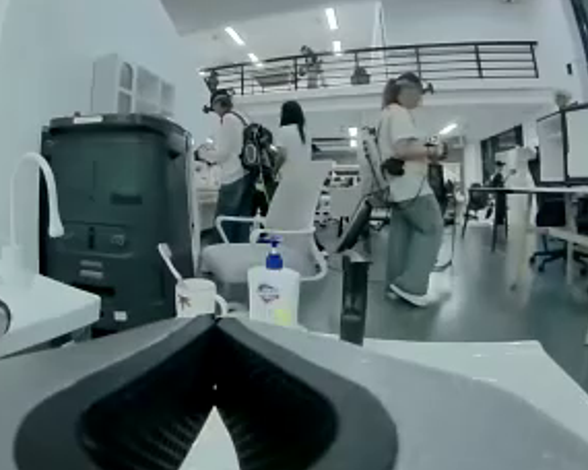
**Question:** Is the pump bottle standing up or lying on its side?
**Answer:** Standing upright

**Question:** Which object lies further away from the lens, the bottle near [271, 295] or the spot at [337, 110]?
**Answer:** the spot at [337, 110]

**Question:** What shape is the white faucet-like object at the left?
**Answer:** A curved, hook-like arch

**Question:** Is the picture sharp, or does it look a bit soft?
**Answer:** It looks a bit soft and grainy, with fine details blurred.

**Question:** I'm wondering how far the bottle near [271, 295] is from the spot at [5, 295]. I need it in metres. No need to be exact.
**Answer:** approximately 0.59 metres

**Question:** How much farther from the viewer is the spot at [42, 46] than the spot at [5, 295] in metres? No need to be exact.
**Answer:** approximately 0.30 metres

